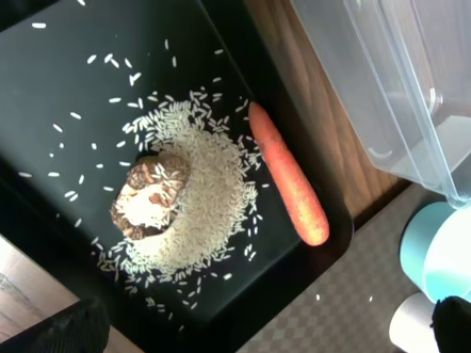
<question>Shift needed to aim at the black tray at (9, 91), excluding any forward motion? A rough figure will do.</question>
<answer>left: 0.15 meters, then up: 0.04 meters</answer>
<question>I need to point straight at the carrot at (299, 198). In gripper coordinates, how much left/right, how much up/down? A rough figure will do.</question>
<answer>right: 0.02 meters, then down: 0.06 meters</answer>
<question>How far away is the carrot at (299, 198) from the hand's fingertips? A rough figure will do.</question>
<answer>0.19 meters</answer>
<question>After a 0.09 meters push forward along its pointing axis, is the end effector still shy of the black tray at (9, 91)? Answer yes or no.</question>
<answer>yes</answer>
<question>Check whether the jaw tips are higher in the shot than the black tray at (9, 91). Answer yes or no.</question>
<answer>no</answer>
